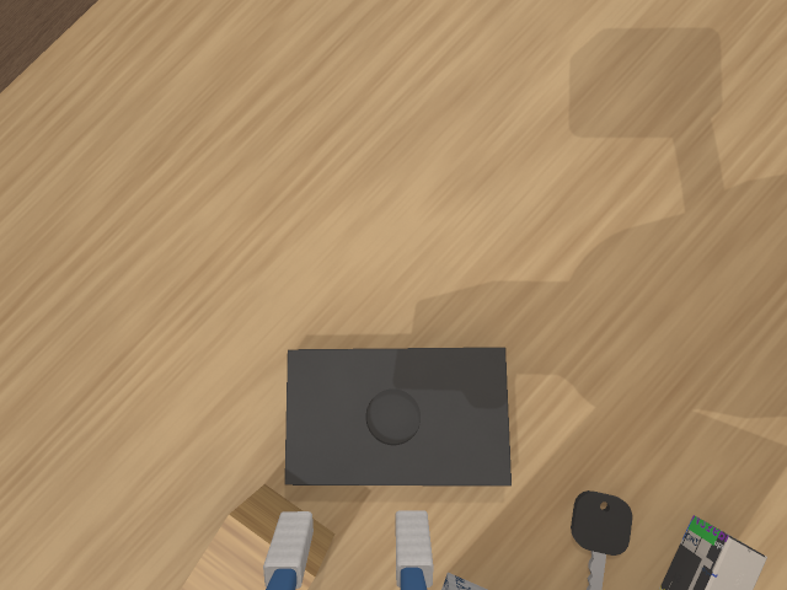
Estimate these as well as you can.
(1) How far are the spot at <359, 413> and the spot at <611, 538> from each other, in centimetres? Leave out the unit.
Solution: 11
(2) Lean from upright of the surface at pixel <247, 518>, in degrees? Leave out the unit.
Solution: 0
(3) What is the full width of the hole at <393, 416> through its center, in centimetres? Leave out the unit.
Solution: 2
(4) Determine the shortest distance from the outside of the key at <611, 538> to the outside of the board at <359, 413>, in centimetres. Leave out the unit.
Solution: 3
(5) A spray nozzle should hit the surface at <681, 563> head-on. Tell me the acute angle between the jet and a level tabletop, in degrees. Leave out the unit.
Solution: 0
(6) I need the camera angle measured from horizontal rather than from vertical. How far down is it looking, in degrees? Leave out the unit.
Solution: 82
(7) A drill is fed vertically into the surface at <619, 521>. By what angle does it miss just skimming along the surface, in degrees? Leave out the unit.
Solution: 90
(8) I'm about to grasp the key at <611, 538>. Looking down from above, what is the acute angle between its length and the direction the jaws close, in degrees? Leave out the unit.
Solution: 78
